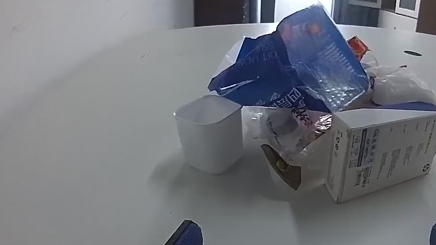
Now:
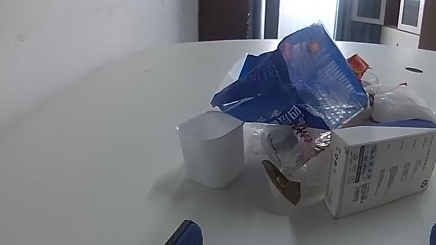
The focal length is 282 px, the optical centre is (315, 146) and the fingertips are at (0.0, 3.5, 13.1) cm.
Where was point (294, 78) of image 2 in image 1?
[294, 60]
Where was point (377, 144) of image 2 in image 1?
[379, 127]
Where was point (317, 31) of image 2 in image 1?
[317, 12]
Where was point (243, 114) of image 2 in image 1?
[241, 97]
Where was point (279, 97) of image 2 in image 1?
[279, 80]
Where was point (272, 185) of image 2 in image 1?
[272, 169]
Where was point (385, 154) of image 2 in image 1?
[388, 138]
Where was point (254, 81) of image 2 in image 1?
[253, 63]
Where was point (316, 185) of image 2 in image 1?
[316, 169]
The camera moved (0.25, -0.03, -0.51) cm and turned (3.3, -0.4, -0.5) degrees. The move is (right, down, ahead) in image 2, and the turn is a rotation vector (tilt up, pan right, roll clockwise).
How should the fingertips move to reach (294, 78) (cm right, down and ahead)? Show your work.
Match in image 1: (294, 60)
Lens distortion: small
Without the rotation = (294, 60) rotated by (-3.3, 0.4, 0.5) degrees = (297, 77)
Parallax in x = 297 − 294 = 3 px, too small to triangulate
Estimated depth ≈ 24.7 cm
Right of the camera ≈ -1.9 cm
Down from the camera ≈ -6.1 cm
Offset = (right, down, depth) − fingertips = (-1.9, -6.1, 24.7) − (0.0, 3.5, 13.1) = (-1.9, -9.6, 11.6) cm
Between the fingers? no
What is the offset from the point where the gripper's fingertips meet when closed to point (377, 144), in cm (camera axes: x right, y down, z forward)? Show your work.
Match in image 1: (379, 127)
Lens distortion: small
Without the rotation = (379, 127) rotated by (-3.3, 0.4, 0.5) degrees = (381, 144)
Parallax in x = 381 − 377 = 4 px, too small to triangulate
Estimated depth ≈ 23.0 cm
Right of the camera = (x − centre x) × depth / focal length = (377 − 315) × 23.0 / 282 = 5.1 cm
Down from the camera = (y − centre y) × depth / focal length = (144 − 146) × 23.0 / 282 = -0.2 cm
Offset = (right, down, depth) − fingertips = (5.1, -0.2, 23.0) − (0.0, 3.5, 13.1) = (5.1, -3.7, 9.9) cm
Between the fingers? no
